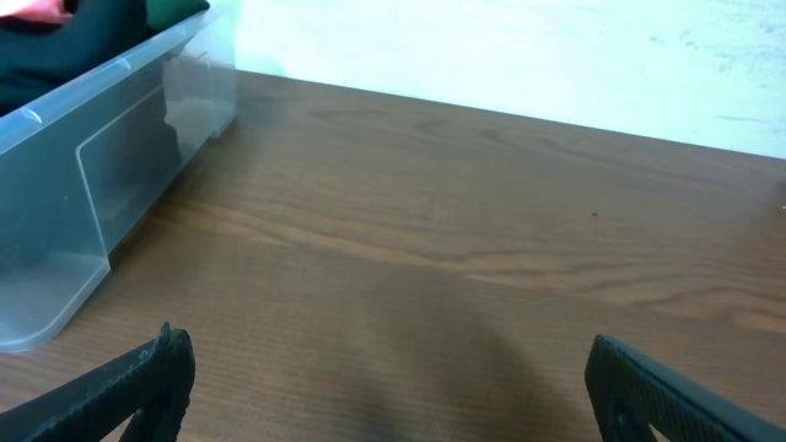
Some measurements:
Query: Would you say the black fabric at 50,53 is less than 20 inches from the gripper's fingertips? Return a boolean.
Result: true
Query: Quick one: is the container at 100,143 leftward of the tool tip? Return a boolean.
Result: true
Query: What's the camera depth reading for the container?
Result: around 10.2 inches
